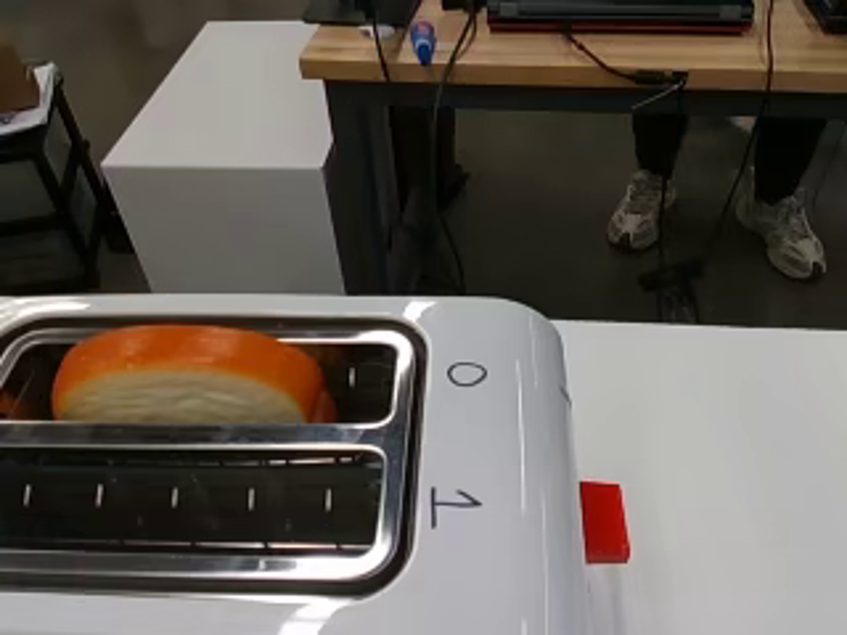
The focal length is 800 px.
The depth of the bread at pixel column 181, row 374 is 26cm.
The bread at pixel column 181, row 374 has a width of 3cm.
